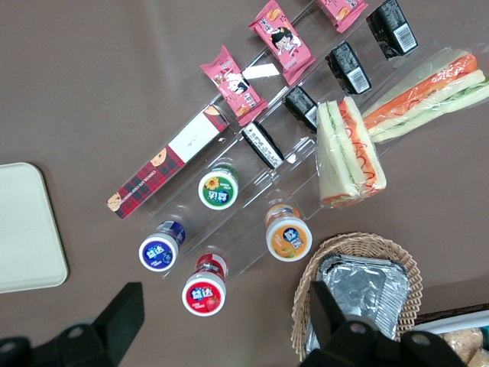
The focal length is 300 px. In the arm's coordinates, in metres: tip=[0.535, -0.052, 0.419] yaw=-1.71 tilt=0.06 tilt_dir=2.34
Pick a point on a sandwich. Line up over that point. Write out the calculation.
Sandwich: at (427, 87)
Going straight down, the gripper lands at: (252, 173)
Offset right in the picture ≈ 0.206 m
Offset up in the picture ≈ 0.125 m
Picture right, in the arm's axes = (cos(yaw), sin(yaw)) = (cos(-1.71), sin(-1.71)) = (-0.139, -0.990)
Picture up, in the arm's axes = (-sin(yaw), cos(yaw)) = (0.990, -0.139)
Move = offset right × picture right + offset up × picture up = 0.206 × (-0.139, -0.990) + 0.125 × (0.990, -0.139) = (0.095, -0.221) m
Target = tip + move = (0.535, -0.052) + (0.095, -0.221) = (0.630, -0.273) m
Length of the move = √(0.095² + (-0.221)²) = 0.241 m
Lined up already (within 0.02 m)? 0.241 ≥ 0.02, so no
